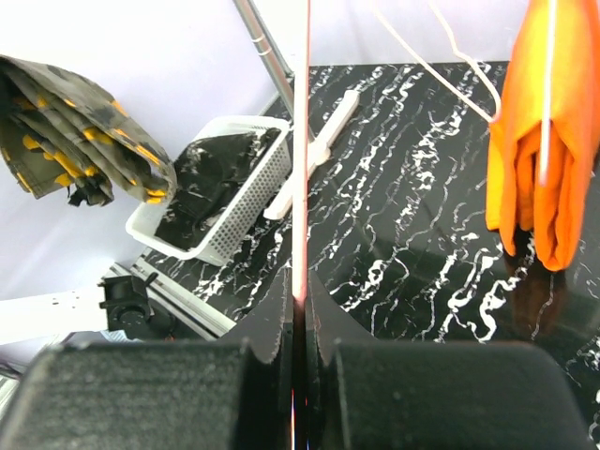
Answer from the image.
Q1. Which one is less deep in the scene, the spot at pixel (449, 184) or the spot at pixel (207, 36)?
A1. the spot at pixel (449, 184)

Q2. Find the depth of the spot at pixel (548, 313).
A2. 44.3 cm

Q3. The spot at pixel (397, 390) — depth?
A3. 3.1 cm

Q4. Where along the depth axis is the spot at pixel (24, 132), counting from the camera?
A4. 50.7 cm

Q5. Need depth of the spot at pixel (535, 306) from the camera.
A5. 45.3 cm

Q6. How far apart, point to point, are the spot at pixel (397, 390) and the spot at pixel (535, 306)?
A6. 51.4 cm

